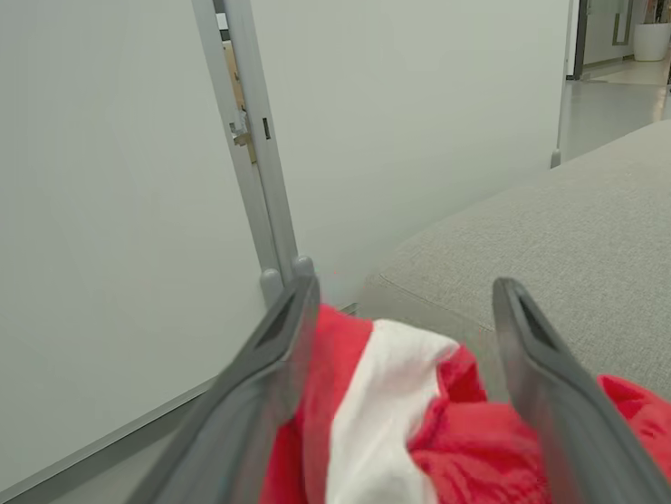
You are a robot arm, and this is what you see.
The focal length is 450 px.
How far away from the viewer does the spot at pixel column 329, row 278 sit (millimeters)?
Its depth is about 915 mm.
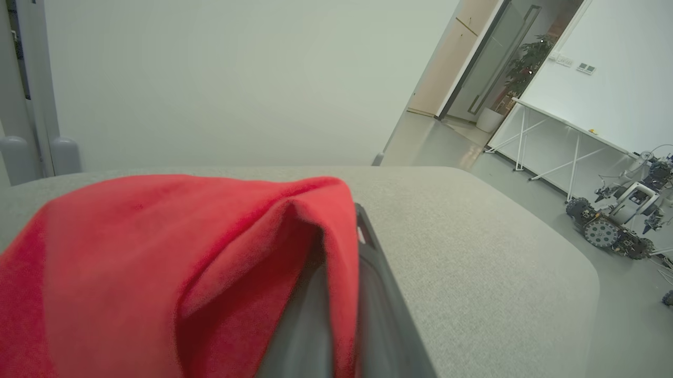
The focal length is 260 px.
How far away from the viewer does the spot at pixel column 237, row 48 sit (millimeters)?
Its depth is about 553 mm.
